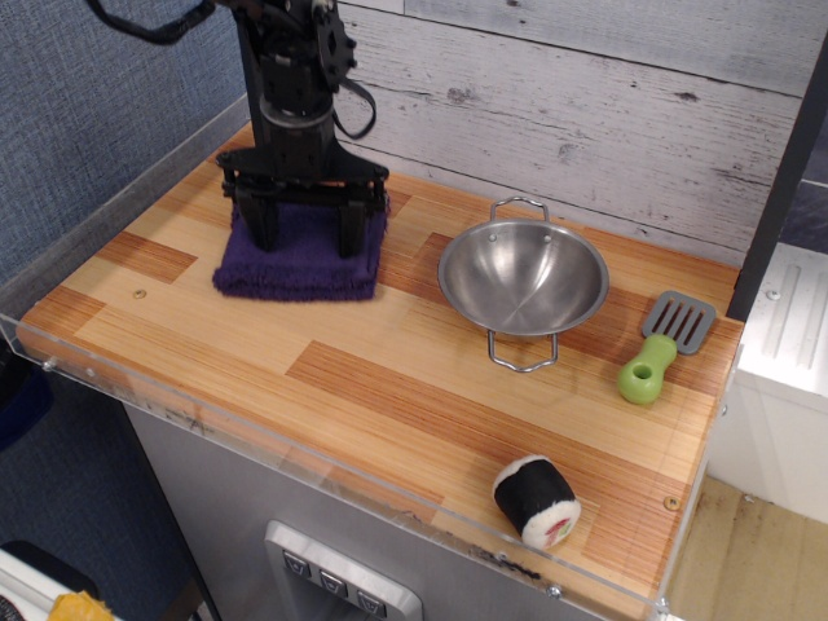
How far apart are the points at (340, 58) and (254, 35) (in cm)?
4.6
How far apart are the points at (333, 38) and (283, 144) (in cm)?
6.8
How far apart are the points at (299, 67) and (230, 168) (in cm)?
9.1
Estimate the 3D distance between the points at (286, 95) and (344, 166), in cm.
6.3
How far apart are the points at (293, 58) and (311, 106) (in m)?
0.029
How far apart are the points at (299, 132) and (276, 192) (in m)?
0.056
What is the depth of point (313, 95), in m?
0.416
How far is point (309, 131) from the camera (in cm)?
43.4
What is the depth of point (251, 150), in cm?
47.3
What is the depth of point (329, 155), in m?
0.472
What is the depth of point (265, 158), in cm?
46.9
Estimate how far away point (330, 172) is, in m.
0.463
